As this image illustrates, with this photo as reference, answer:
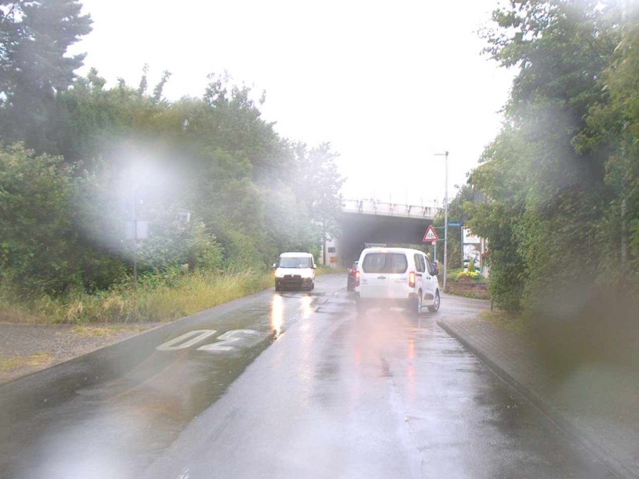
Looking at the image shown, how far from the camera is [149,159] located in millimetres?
29927

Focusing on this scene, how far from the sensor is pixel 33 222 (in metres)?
18.7

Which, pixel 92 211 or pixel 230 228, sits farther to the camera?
pixel 230 228

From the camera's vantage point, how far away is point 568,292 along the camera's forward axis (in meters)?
12.0

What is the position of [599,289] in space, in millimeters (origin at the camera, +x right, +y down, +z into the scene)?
(3764, 635, 10675)

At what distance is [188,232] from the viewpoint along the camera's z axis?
27.8 metres

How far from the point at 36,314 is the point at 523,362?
11.4m

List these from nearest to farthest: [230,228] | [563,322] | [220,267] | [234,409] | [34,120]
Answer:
1. [234,409]
2. [563,322]
3. [34,120]
4. [220,267]
5. [230,228]

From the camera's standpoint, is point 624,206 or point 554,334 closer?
point 624,206

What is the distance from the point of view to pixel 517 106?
10776 mm

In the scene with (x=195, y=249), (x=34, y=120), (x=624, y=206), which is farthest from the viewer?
(x=195, y=249)

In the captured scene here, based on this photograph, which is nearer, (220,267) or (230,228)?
(220,267)

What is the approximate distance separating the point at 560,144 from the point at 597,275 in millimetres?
1899

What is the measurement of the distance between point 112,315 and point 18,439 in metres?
3.21

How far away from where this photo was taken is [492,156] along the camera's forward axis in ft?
57.1

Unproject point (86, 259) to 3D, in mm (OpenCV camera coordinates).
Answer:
(-5543, 457, 19902)

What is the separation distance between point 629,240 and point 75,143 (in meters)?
22.0

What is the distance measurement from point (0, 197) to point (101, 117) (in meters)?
15.1

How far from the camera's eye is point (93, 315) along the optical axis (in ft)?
62.1

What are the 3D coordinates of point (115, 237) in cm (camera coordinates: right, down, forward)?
(-509, -5, 2086)

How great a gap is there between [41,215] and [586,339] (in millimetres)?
12918

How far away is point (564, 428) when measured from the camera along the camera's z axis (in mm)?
7226

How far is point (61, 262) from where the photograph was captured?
19188 millimetres
